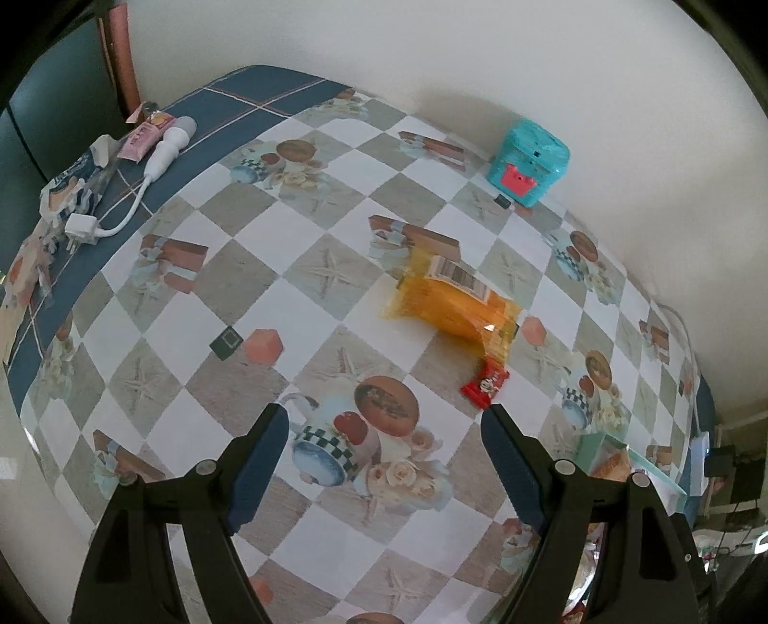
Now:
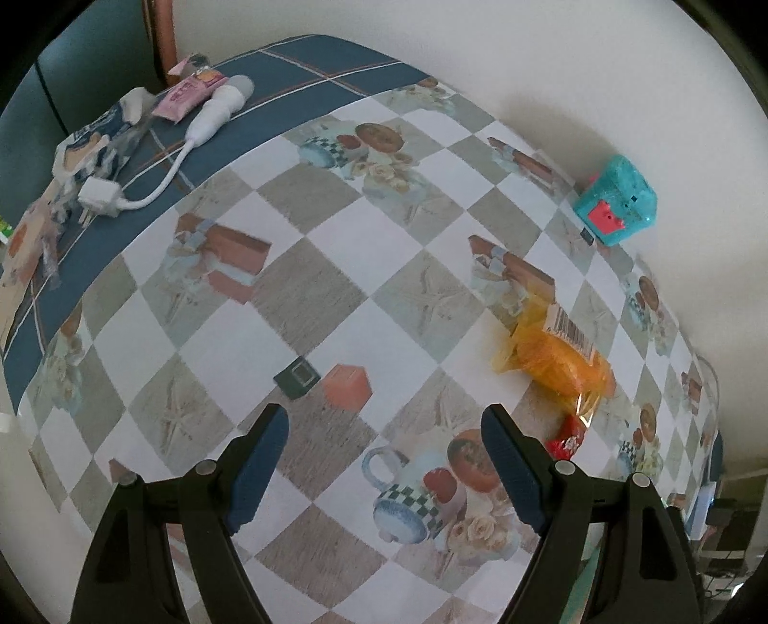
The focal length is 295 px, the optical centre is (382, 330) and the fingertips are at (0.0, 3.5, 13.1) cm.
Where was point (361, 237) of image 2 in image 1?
[275, 231]
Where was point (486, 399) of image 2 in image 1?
[389, 349]
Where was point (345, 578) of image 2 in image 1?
[274, 520]
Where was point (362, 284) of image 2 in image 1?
[275, 267]
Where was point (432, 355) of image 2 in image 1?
[333, 315]
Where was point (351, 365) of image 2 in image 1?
[266, 329]
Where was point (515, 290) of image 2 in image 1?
[415, 254]
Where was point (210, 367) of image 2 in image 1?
[165, 343]
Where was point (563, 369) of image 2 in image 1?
[454, 310]
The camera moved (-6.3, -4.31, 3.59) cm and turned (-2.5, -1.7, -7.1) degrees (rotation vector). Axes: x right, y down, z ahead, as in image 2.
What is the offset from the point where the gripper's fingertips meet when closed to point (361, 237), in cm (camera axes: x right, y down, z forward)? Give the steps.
Same point in image 1: (275, 231)
Lens distortion: too large to triangulate
Depth: about 21.0 cm
Right of the camera: about -1.6 cm
Down from the camera: about -6.8 cm
Offset = (right, down, depth) - fingertips = (-1.6, -6.8, 21.0) - (0.0, 3.5, 13.1) = (-1.6, -10.3, 7.9) cm
Between the fingers? no
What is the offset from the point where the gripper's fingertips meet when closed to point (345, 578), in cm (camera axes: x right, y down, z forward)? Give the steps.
Same point in image 1: (274, 520)
Lens distortion: too large to triangulate
Depth: about 14.2 cm
Right of the camera: about -2.4 cm
Down from the camera: about 16.3 cm
Offset = (right, down, depth) - fingertips = (-2.4, 16.3, 14.2) - (0.0, 3.5, 13.1) = (-2.4, 12.8, 1.1) cm
Between the fingers? no
